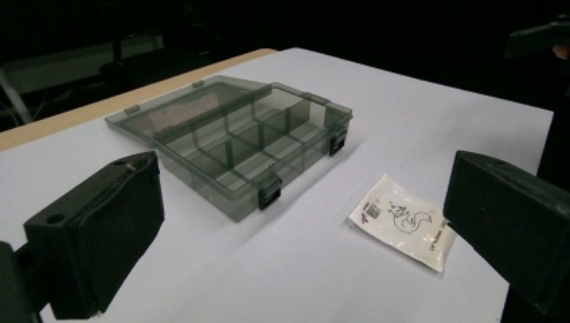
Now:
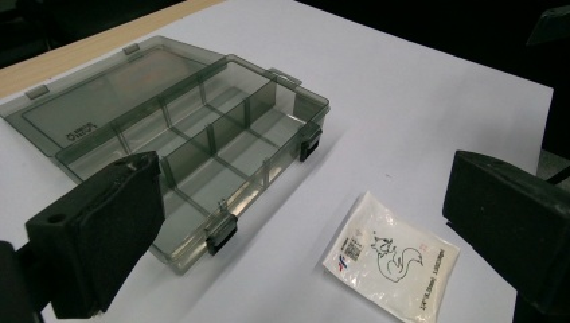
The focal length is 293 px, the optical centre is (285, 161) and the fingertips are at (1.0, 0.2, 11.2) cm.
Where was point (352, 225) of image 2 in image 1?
[372, 194]
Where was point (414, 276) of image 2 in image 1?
[424, 229]
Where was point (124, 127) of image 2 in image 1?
[197, 126]
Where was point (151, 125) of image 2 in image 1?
[215, 129]
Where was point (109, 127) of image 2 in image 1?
[187, 123]
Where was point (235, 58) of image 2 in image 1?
[278, 85]
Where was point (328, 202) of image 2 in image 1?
[353, 183]
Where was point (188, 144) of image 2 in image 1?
[242, 143]
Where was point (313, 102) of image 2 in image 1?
[340, 113]
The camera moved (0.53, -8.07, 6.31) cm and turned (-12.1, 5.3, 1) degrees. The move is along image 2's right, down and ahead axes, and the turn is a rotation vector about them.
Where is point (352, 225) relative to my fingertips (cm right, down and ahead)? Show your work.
Match in image 1: (372, 194)
Lens distortion: small
Corrected for the turn = (372, 194) rotated by (12.1, -5.3, -1) degrees = (343, 131)
Disparity in y = 131 − 225 = -94 px
Pixels from centre = 131 − 161 = -30 px
Depth = (focal length × move down − pixels from centre × move ahead) / disparity = (293 × (-8.07) − (-30) × 6.31) / (-94) = (-2364.51 − (-189.3)) / (-94) = -2175.21 / (-94) = 23.1 cm
Right of the camera = (x − centre x) × depth / focal length = (352 − 285) × 23.1 / 293 = 5.3 cm
Down from the camera = (y − centre y) × depth / focal length = (225 − 161) × 23.1 / 293 = 5.0 cm
From the fingertips = (right, down, depth) − fingertips = (5.3, 5.0, 23.1) − (1.0, 0.2, 11.2) = (4.3, 4.8, 11.9) cm
Would closing now pinch that exact spot? no
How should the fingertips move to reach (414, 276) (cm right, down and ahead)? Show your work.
Match in image 1: (424, 229)
Lens distortion: small
Corrected for the turn = (424, 229) rotated by (12.1, -5.3, -1) degrees = (390, 163)
Disparity in y = 163 − 276 = -113 px
Pixels from centre = 163 − 161 = 2 px
Depth = (focal length × move down − pixels from centre × move ahead) / disparity = (293 × (-8.07) − 2 × 6.31) / (-113) = (-2364.51 − 12.62) / (-113) = -2377.13 / (-113) = 21.0 cm
Right of the camera ≈ 9.4 cm
Down from the camera ≈ 8.3 cm
From the fingertips = (right, down, depth) − fingertips = (9.4, 8.3, 21.0) − (1.0, 0.2, 11.2) = (8.4, 8.1, 9.8) cm
Would closing now pinch that exact spot? no
